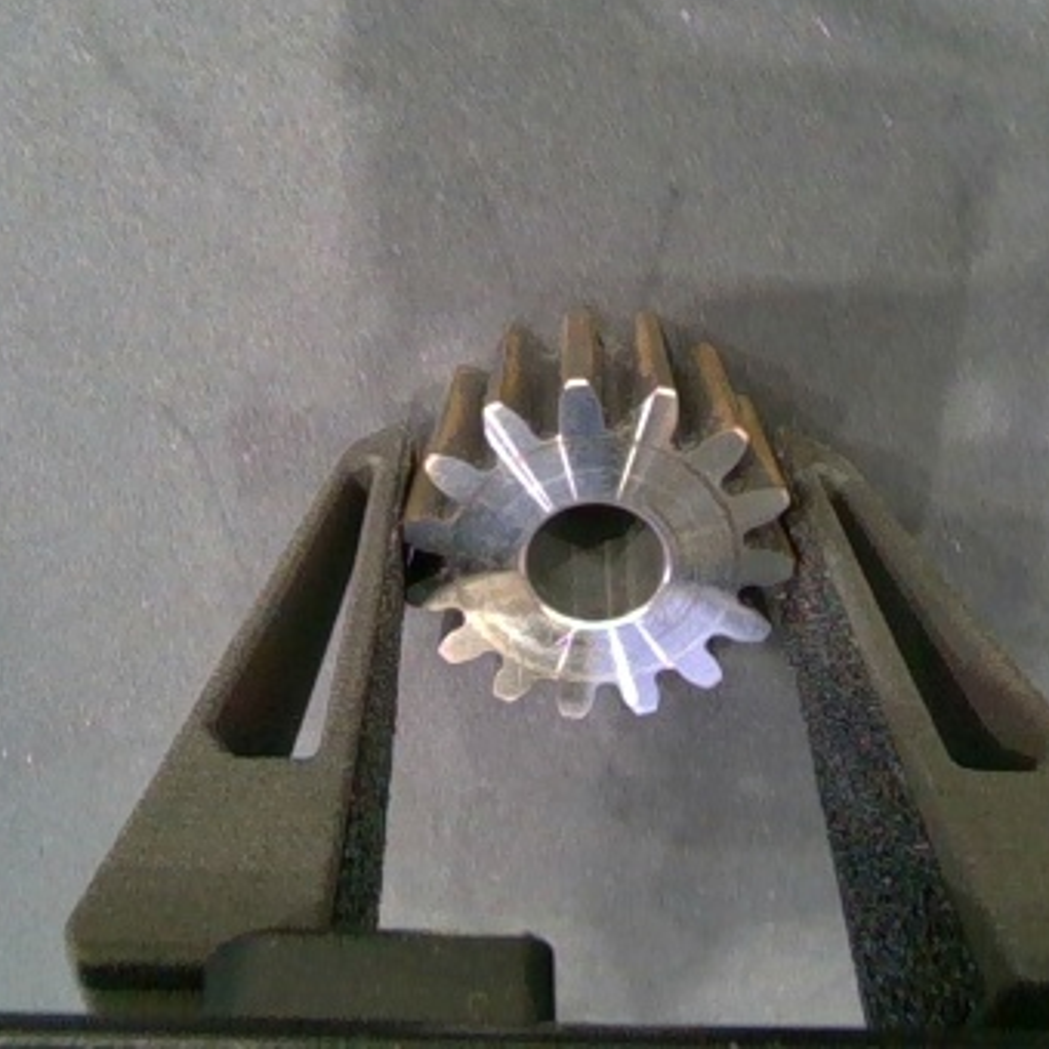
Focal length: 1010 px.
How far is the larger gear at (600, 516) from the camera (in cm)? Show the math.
Actual size: about 3.6 cm
Edge pixels: (446, 563), (771, 465)
Size in the image = sqrt((771 - 446)^2 + (563 - 465)^2) = 339 px
Depth = focal length * actual size / size in the image = 1010 * 3.6 / 339 = 10.7 cm
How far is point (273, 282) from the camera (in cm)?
12.1
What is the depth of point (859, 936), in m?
0.09
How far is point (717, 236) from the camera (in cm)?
11.5
